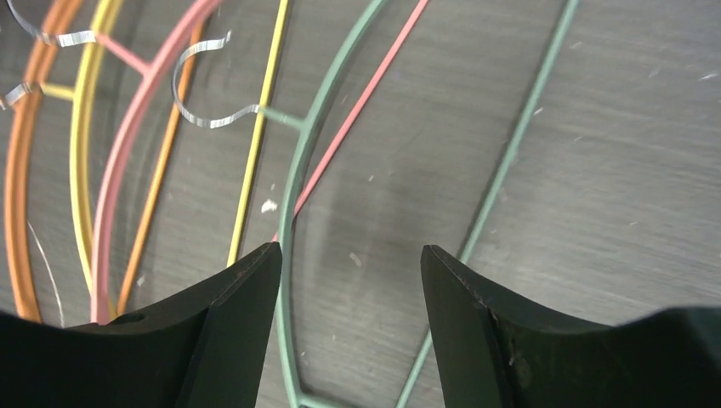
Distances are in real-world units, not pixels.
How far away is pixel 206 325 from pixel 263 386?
187 millimetres

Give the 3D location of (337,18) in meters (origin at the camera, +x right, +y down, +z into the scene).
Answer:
(-0.011, -0.117, 0.225)

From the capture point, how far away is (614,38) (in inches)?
7.92

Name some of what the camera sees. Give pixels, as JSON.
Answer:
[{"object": "green hanger", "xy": [288, 213]}]

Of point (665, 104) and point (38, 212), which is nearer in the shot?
point (665, 104)

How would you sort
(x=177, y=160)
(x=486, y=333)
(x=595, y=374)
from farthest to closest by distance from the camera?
(x=177, y=160), (x=486, y=333), (x=595, y=374)

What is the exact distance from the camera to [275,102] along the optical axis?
23.3cm

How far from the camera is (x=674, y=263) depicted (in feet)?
0.66

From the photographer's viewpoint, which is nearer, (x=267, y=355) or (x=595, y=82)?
(x=595, y=82)

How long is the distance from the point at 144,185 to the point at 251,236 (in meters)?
0.08

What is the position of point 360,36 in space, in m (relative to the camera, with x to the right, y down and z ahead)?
(0.002, -0.104, 0.223)

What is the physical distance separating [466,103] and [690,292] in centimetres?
16.1

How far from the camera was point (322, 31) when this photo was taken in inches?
8.92

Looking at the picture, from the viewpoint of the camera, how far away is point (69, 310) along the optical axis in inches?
10.24

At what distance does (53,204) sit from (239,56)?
17.2 centimetres

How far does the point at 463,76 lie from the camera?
0.21m

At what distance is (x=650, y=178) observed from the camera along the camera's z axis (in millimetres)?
201

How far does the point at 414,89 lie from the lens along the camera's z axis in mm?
219
